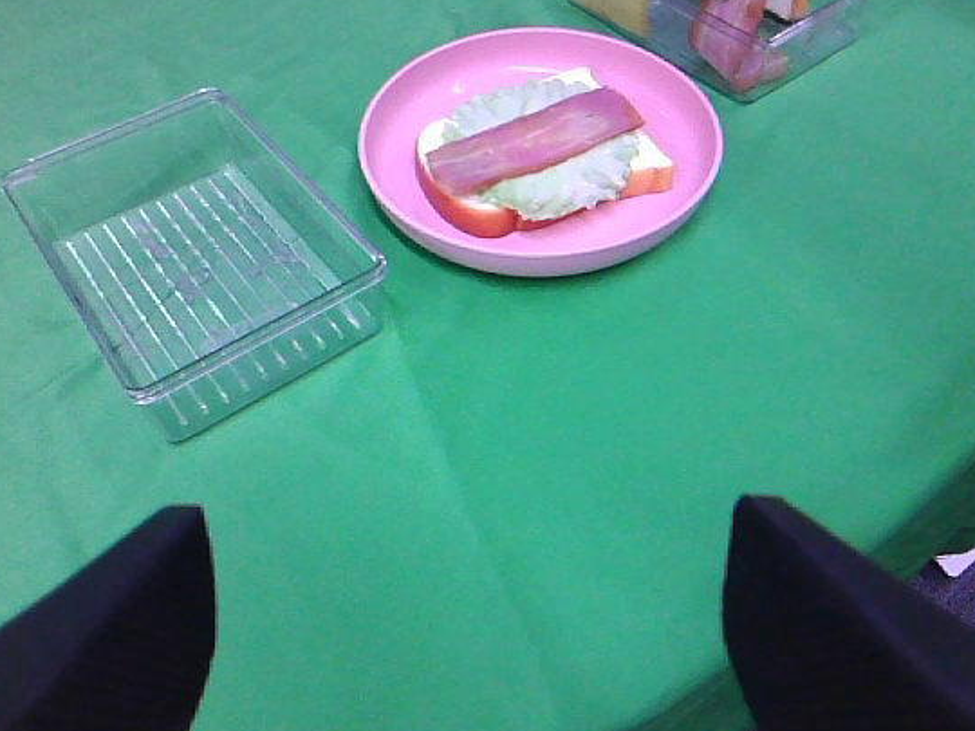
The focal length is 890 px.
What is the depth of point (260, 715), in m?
0.346
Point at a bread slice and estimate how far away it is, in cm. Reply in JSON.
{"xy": [475, 215], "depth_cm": 49.7}
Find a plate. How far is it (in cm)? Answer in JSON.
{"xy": [600, 237], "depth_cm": 50.0}
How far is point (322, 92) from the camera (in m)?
0.606
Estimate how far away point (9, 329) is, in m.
0.479
